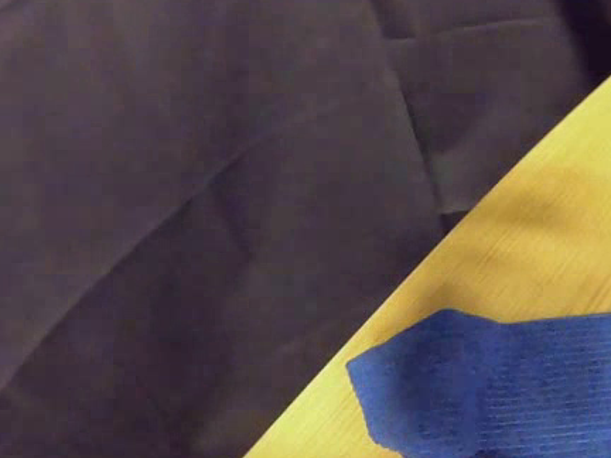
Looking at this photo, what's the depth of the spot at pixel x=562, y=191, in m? The spot at pixel x=562, y=191 sits about 0.185 m away.
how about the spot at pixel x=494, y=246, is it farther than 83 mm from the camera Yes.
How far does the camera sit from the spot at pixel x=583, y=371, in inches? The depth is 4.8 in.
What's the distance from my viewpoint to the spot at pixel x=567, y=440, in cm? It's 10.6 cm away.
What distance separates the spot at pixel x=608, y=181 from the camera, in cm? Depth: 17.9 cm.
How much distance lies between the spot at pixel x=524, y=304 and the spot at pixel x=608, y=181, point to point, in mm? 89 mm or so.
